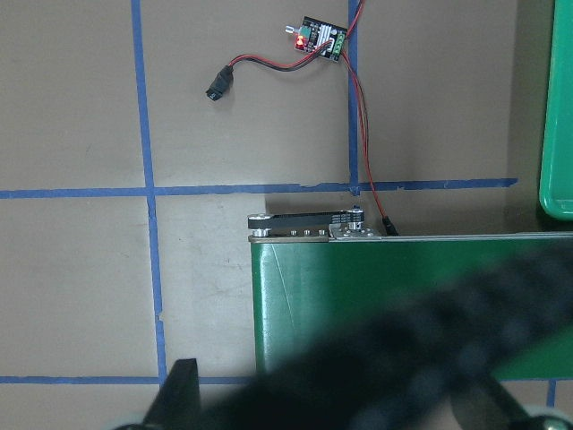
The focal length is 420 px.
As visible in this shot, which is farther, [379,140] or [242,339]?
[242,339]

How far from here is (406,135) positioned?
471mm

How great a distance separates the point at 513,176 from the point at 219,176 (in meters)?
0.337

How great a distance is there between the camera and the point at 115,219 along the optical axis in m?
0.498

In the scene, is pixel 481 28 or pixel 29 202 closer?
pixel 481 28

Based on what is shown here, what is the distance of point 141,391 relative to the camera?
0.528 m

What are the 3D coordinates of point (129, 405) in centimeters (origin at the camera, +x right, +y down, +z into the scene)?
(-20.4, 24.2, 53.1)

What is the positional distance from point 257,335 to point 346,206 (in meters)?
0.176

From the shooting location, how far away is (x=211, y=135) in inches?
18.86

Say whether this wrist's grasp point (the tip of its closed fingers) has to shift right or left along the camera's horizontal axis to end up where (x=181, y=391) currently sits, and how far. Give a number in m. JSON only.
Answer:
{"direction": "left", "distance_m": 0.045}

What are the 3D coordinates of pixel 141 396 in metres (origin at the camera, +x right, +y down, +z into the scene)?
(-0.187, 0.229, 0.529)

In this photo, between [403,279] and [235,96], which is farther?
[235,96]

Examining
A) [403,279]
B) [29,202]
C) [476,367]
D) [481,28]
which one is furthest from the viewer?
[29,202]

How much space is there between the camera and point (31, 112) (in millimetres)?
484

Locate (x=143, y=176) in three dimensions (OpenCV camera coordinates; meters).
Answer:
(-0.171, -0.047, 0.489)

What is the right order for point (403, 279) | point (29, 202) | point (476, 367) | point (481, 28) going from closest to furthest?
point (476, 367), point (403, 279), point (481, 28), point (29, 202)

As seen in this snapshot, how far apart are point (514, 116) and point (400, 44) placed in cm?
15.1

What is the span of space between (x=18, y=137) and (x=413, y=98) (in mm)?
461

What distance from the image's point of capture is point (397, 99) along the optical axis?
0.466 m

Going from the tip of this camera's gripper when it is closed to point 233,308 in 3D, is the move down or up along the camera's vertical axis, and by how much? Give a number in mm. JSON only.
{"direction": "down", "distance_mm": 55}

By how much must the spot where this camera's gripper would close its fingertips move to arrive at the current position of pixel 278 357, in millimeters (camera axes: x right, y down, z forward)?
(-23, 90, 273)

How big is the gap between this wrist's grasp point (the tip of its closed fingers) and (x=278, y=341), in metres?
0.282

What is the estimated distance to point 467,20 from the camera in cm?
45.1

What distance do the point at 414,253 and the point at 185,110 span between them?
29.7cm

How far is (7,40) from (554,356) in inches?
27.29

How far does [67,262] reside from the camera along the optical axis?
0.508m

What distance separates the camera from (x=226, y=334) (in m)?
0.512
